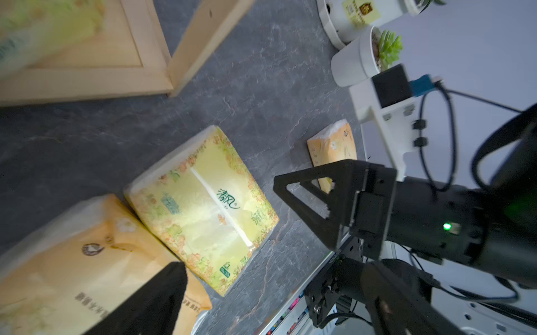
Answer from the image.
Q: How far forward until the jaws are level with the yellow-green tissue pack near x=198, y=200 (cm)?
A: Approximately 7.3 centimeters.
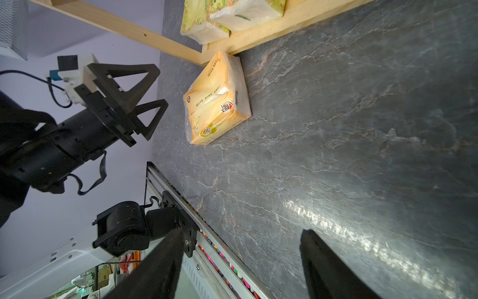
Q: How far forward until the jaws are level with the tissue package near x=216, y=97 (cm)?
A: Approximately 18.3 centimeters.
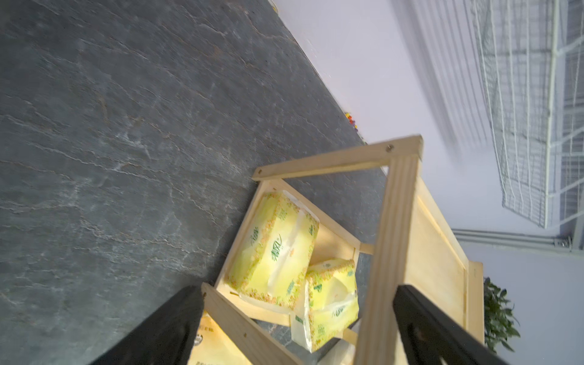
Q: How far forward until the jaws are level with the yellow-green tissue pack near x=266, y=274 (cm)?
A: Approximately 11.2 centimeters.
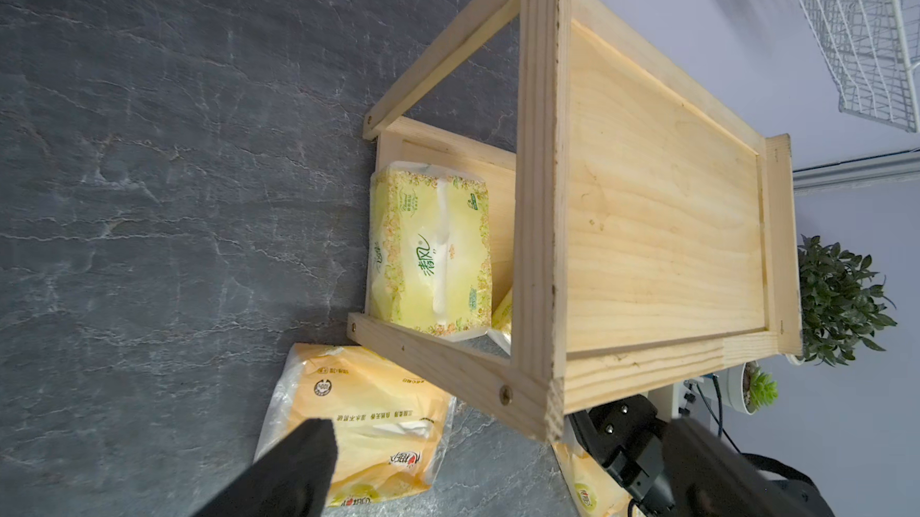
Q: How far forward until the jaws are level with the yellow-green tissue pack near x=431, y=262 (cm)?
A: Approximately 17.4 centimeters.
